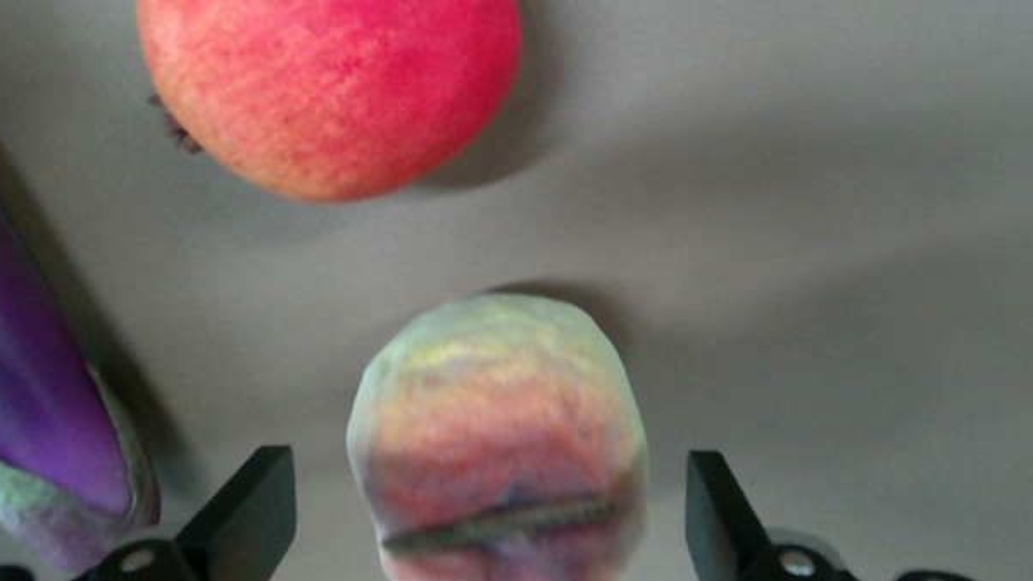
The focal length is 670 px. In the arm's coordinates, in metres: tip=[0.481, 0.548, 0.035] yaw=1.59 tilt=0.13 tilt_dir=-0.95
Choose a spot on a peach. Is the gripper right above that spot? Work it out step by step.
Peach: at (499, 471)
Going straight down, the gripper lands at: (496, 466)
Offset right in the picture ≈ 0.004 m
Offset up in the picture ≈ 0.014 m
Picture right, in the arm's axes = (cos(yaw), sin(yaw)) = (cos(1.59), sin(1.59)) = (-0.019, 1.000)
Picture up, in the arm's axes = (-sin(yaw), cos(yaw)) = (-1.000, -0.019)
Move = offset right × picture right + offset up × picture up = 0.004 × (-0.019, 1.000) + 0.014 × (-1.000, -0.019) = (-0.014, 0.004) m
New position = tip + move = (0.481, 0.548) + (-0.014, 0.004) = (0.467, 0.552) m
Distance to move = √((-0.014)² + 0.004²) = 0.015 m
Lined up (within 0.02 m)? 0.015 < 0.02, so yes
